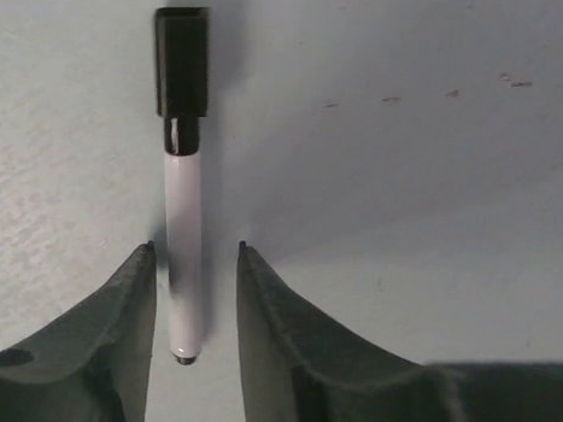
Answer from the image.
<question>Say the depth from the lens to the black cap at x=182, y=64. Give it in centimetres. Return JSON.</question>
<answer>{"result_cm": 11.3}</answer>
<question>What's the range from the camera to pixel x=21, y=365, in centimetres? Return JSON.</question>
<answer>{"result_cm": 6.3}</answer>
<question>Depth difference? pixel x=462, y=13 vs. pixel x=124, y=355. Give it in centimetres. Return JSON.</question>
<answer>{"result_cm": 4.6}</answer>
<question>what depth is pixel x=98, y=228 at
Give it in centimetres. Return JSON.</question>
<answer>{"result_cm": 14.2}</answer>
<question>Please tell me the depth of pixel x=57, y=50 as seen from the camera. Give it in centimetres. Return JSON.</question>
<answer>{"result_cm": 11.7}</answer>
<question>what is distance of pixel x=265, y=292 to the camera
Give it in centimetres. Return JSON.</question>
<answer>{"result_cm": 10.5}</answer>
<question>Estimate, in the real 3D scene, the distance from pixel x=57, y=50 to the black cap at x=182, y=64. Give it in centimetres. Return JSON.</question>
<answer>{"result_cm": 3.3}</answer>
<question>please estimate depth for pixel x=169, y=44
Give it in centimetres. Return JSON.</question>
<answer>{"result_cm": 11.0}</answer>
